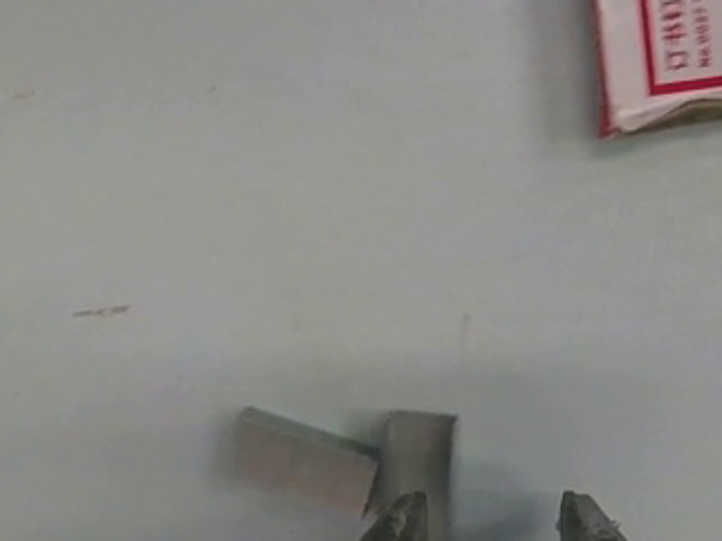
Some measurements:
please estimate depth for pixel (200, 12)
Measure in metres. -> It's 0.16 m away.
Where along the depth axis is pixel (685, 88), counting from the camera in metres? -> I'd say 0.13 m.
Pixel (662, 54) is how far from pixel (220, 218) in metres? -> 0.08 m or so.
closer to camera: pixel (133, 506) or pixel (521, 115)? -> Pixel (521, 115) is closer.
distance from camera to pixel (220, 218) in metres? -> Pixel (220, 218) sits about 0.16 m away.
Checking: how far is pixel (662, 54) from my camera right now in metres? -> The depth is 0.13 m.
